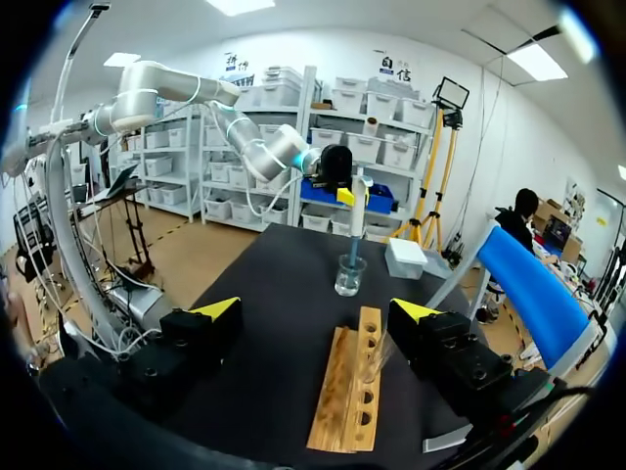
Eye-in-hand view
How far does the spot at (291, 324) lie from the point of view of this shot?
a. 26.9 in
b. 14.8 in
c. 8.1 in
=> b
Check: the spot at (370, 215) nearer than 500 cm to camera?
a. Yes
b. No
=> a
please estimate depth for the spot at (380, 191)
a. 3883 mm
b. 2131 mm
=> b
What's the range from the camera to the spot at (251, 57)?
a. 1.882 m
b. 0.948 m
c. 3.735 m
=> a
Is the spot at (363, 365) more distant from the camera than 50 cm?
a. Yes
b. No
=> b
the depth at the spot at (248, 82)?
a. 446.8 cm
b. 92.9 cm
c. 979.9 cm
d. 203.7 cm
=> d
